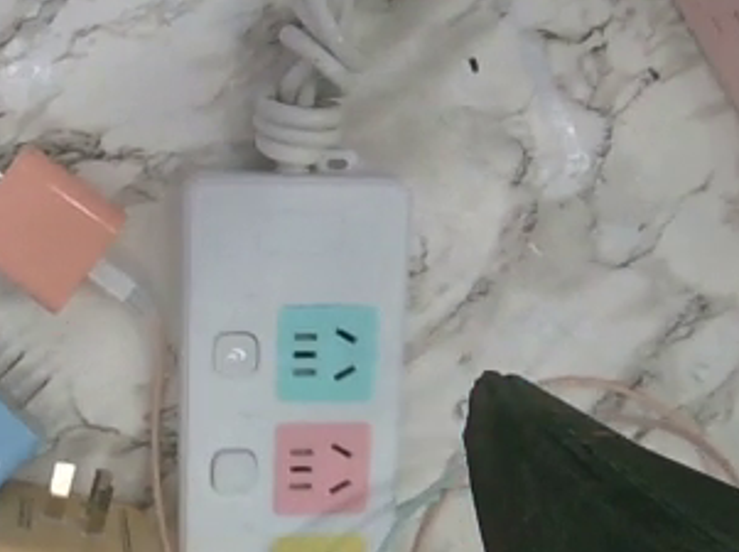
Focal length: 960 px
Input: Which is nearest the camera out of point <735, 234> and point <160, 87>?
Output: point <160, 87>
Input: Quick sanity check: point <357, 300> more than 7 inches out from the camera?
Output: yes
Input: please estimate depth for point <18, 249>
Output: 12.0 inches
